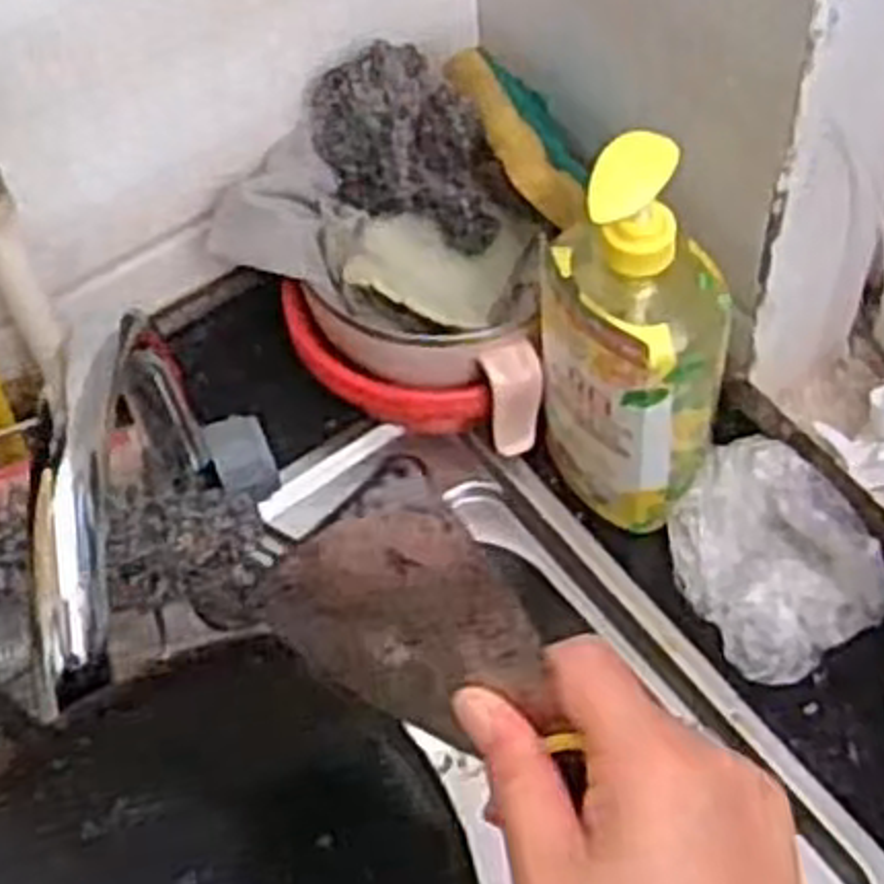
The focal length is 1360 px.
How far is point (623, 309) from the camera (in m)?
0.668
